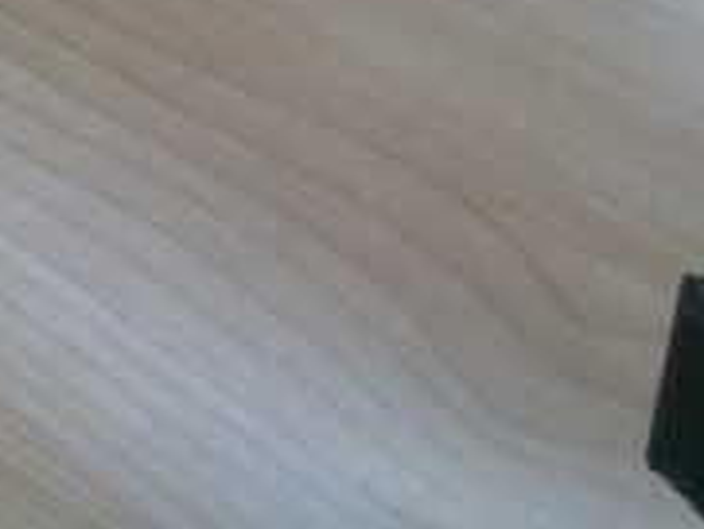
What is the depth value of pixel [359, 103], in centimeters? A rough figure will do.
approximately 18 cm

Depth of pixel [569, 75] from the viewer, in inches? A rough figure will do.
approximately 8 in

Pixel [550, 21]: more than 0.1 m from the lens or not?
yes

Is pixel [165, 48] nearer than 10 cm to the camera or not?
no

